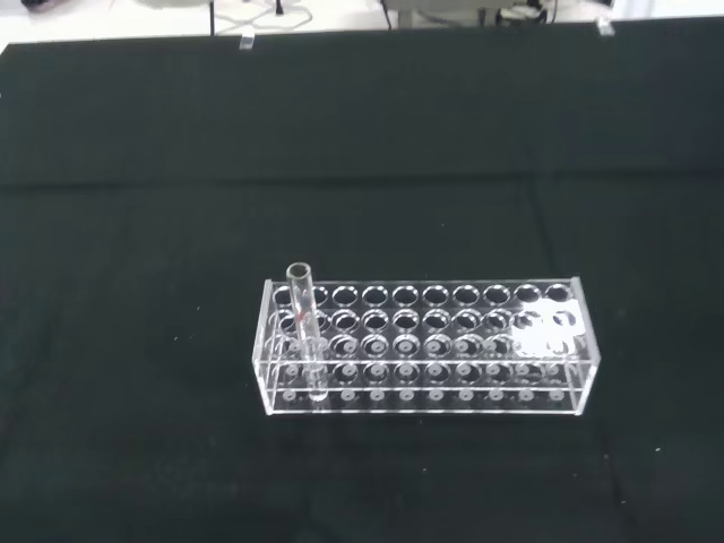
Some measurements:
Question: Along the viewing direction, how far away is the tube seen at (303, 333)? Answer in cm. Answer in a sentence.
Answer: In camera coordinates, the tube seen at (303, 333) has a depth of 49 centimetres.

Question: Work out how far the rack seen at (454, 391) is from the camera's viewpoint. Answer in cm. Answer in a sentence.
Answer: The rack seen at (454, 391) is at a depth of 56 centimetres.

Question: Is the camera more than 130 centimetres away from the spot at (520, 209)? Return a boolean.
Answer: False

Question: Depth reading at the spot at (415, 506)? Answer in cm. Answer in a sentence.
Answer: In this image, the depth of the spot at (415, 506) is roughly 50 centimetres.

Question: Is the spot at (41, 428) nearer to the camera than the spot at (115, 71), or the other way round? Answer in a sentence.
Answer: Comparing how far the spot at (115, 71) and the spot at (41, 428) are from the camera, the nearer is the spot at (41, 428).

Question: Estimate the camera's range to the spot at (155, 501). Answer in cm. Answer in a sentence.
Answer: The spot at (155, 501) has a depth from the camera of 51 centimetres.

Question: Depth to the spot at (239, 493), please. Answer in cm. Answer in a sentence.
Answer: The depth of the spot at (239, 493) is 51 centimetres.

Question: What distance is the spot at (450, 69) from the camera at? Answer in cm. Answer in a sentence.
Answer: The distance from the camera to the spot at (450, 69) is 91 centimetres.

